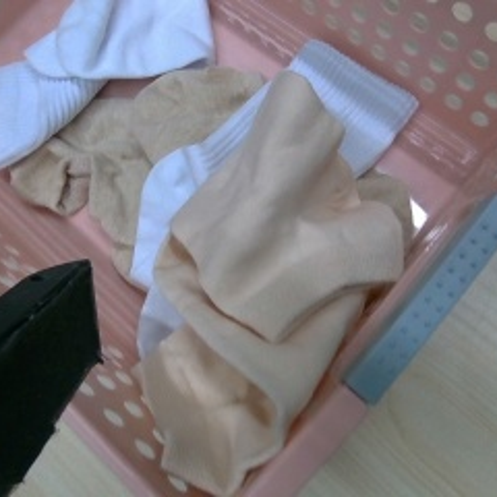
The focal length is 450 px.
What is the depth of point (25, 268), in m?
0.213
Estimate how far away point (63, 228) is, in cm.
24.0
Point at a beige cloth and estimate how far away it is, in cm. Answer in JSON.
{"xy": [278, 253], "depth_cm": 15.5}
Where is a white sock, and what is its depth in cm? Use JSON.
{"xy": [119, 38], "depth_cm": 24.2}
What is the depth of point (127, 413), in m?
0.162
